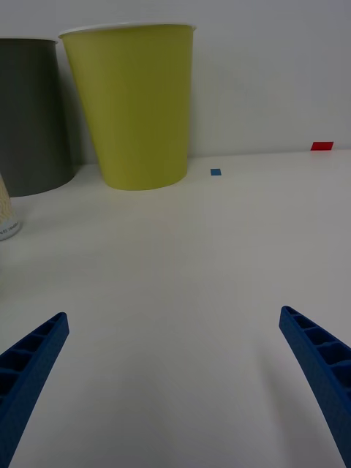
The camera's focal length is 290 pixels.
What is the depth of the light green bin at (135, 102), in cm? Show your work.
True span ≈ 23.1 cm
Edge pixels: (125, 189), (127, 24)
Span in the image = sqrt((127 - 125)^2 + (189 - 24)^2) = 165 px
Depth = focal length * true span / span in the image = 290 * 23.1 / 165 = 40.6 cm
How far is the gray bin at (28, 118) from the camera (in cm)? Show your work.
True span ≈ 23.6 cm
Edge pixels: (36, 39), (36, 193)
Span in the image = 193 - 39 = 154 px
Depth = focal length * true span / span in the image = 290 * 23.6 / 154 = 44.4 cm
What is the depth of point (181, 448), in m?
0.159
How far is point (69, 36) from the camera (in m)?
0.378
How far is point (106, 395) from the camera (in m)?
0.187
